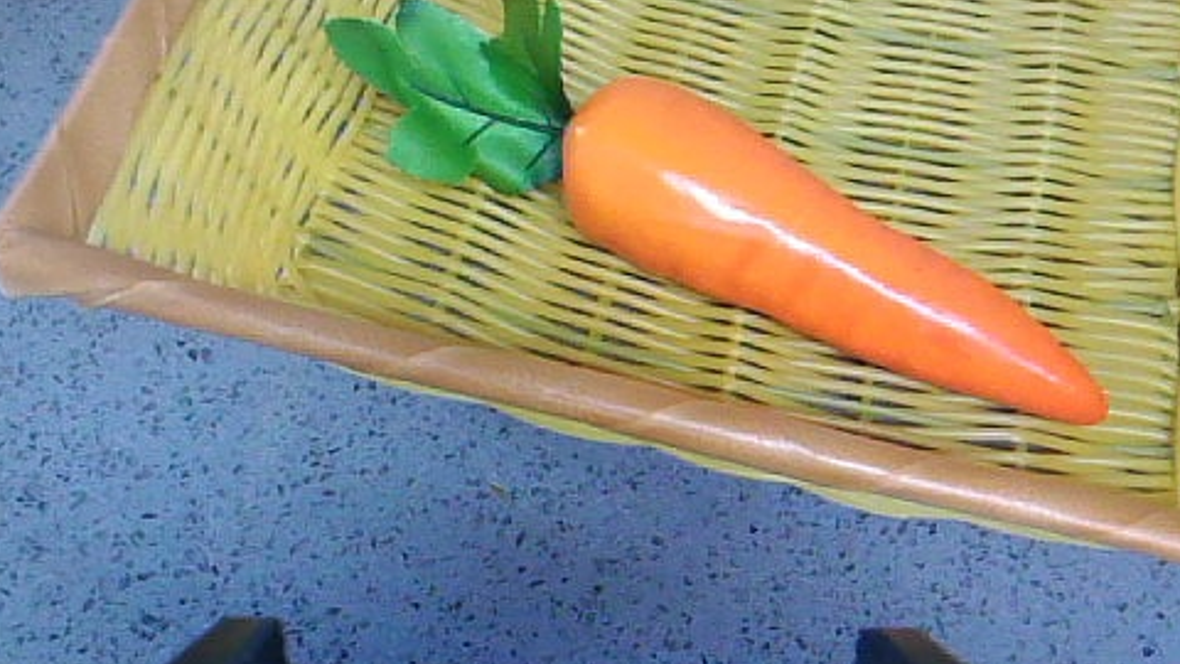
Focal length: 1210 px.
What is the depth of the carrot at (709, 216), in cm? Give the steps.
True size ≈ 18.9 cm
Opposite edges: (366, 20), (1068, 421)
Size in pixels = √((1068 - 366)² + (421 - 20)²) = 808 px
Distance = focal length × true size / size in pixels = 1210 × 18.9 / 808 = 28.3 cm
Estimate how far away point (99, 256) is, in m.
0.220
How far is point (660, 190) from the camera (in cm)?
27.7
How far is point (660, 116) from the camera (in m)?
0.282
